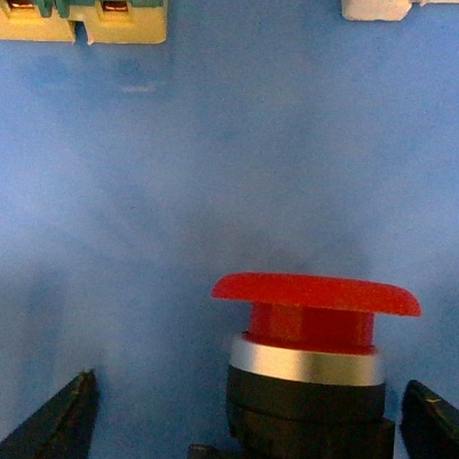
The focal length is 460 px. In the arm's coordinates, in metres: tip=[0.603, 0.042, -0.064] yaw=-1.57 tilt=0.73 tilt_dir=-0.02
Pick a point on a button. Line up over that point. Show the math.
Button: pixel (316, 343)
Spot straight below the gripper: (241, 377)
Error right in the picture ~ 0.012 m
Error up in the picture ~ 0.006 m
Picture right, in the arm's axes = (cos(yaw), sin(yaw)) = (cos(-1.57), sin(-1.57)) = (0.001, -1.000)
Picture up, in the arm's axes = (-sin(yaw), cos(yaw)) = (1.000, 0.001)
Move = error right * picture right + error up * picture up = 0.012 * (0.001, -1.000) + 0.006 * (1.000, 0.001) = (0.006, -0.012) m
Goal = tip + move = (0.603, 0.042) + (0.006, -0.012) = (0.609, 0.030) m
Length of the move = sqrt(0.006**2 + (-0.012)**2) = 0.013 m
Lined up before the move (within 0.02 m)? 0.013 < 0.02, so yes
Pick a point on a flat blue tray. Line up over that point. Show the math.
Flat blue tray: pixel (7, 206)
Spot straight below the gripper: (241, 377)
Error right in the picture ~ -0.058 m
Error up in the picture ~ 0.040 m
Picture right, in the arm's axes = (cos(yaw), sin(yaw)) = (cos(-1.57), sin(-1.57)) = (0.001, -1.000)
Picture up, in the arm's axes = (-sin(yaw), cos(yaw)) = (1.000, 0.001)
Move = error right * picture right + error up * picture up = -0.058 * (0.001, -1.000) + 0.040 * (1.000, 0.001) = (0.040, 0.058) m
Goal = tip + move = (0.603, 0.042) + (0.040, 0.058) = (0.643, 0.100) m
Length of the move = sqrt(0.040**2 + 0.058**2) = 0.070 m
Lined up before the move (within 0.02 m)? 0.070 >= 0.02, so no
